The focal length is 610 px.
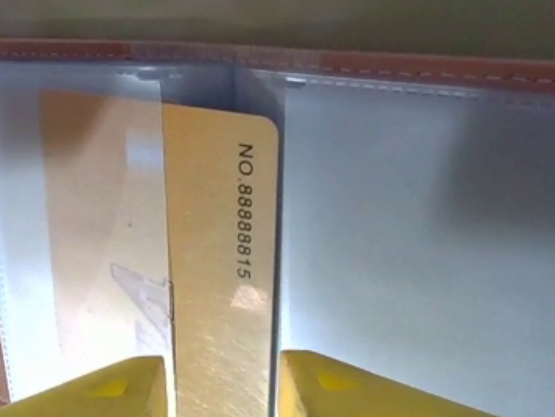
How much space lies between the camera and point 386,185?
9.3 centimetres

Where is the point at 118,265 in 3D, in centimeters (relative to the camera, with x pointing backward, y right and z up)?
(-12.2, -3.2, -1.1)

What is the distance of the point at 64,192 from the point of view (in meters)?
0.123

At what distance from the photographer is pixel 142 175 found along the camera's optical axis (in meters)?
0.112

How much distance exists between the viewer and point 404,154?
0.298 feet

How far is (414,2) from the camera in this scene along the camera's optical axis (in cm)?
9.3

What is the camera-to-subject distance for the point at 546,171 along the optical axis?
0.277 feet

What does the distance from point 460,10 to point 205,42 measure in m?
0.045

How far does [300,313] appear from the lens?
0.107m

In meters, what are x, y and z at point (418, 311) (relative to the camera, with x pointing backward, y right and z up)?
(-0.098, 0.021, -0.016)

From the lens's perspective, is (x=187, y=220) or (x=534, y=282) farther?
(x=187, y=220)

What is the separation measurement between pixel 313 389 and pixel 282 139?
0.039 meters

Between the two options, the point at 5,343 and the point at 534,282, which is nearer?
the point at 534,282

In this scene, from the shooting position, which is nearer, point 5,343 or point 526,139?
point 526,139

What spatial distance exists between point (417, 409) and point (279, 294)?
1.43 inches

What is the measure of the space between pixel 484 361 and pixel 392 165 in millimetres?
32

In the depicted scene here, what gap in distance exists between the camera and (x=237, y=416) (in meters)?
0.120
